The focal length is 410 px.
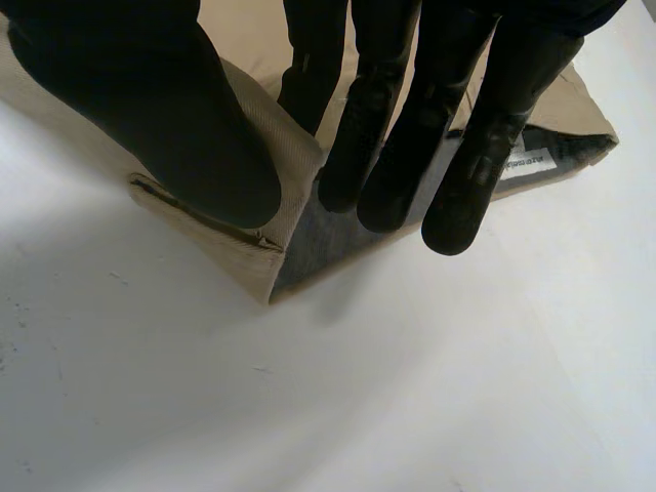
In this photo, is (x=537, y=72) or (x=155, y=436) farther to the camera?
(x=155, y=436)

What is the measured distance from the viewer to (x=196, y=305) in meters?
0.152

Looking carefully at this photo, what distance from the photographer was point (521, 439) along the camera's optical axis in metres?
0.198

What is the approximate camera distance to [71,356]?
13.0 centimetres

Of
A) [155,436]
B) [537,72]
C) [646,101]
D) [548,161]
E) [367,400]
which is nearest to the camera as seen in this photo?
[537,72]

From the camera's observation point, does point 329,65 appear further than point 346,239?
No

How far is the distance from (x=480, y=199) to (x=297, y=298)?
0.283ft

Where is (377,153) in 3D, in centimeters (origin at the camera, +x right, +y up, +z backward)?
(1.9, 3.1, -14.1)

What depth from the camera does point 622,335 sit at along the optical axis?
0.268 meters

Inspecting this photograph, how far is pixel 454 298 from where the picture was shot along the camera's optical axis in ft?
0.681

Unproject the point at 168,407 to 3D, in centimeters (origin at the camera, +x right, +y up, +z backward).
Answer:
(-5.3, -5.6, -13.7)

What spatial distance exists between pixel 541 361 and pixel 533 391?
0.062 feet

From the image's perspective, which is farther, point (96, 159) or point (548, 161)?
point (548, 161)

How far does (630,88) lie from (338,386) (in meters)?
0.490

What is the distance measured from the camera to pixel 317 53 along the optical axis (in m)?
0.140

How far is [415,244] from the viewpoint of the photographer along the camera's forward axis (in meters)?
0.208

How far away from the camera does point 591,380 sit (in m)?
0.237

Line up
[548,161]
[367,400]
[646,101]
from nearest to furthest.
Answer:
[367,400] < [548,161] < [646,101]

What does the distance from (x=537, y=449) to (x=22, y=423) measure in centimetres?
21.9

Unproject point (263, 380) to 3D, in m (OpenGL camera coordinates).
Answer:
(-0.023, -0.052, -0.153)

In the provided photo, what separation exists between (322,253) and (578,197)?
0.771 feet

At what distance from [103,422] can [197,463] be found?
3.3 centimetres

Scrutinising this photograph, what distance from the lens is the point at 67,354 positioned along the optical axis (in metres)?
0.130
